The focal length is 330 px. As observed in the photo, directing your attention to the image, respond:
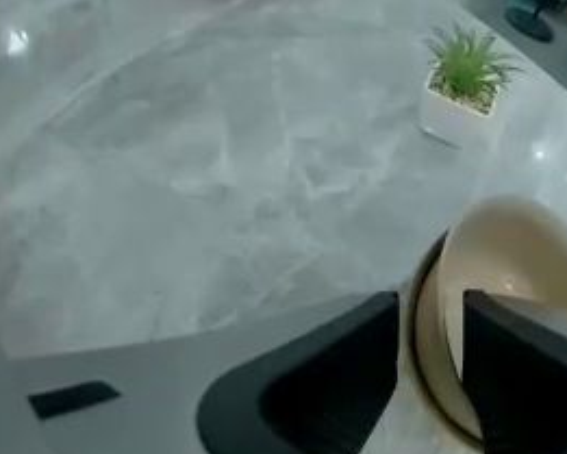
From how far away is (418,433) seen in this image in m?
0.16

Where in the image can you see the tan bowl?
(531, 268)

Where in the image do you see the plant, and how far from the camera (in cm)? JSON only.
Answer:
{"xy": [470, 81], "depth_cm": 17.6}

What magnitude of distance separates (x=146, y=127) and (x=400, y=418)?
24.2cm

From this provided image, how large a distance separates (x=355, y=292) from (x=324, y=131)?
0.384ft

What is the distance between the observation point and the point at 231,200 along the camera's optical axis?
21.8 centimetres

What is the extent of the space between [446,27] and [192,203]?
32.5 centimetres

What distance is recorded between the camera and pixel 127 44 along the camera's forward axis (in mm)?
288

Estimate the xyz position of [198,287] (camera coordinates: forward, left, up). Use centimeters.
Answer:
(19.7, 4.6, -3.3)

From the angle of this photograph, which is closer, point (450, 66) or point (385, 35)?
point (450, 66)

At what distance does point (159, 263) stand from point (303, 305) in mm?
83

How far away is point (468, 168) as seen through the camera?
0.708 feet

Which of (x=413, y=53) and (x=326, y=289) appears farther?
(x=413, y=53)

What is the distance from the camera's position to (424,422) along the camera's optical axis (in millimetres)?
157

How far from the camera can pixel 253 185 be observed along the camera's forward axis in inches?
8.70

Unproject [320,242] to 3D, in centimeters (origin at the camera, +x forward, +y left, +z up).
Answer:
(20.2, -2.1, -0.9)

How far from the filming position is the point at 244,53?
27.7cm

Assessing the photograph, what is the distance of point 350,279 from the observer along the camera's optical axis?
0.631 feet
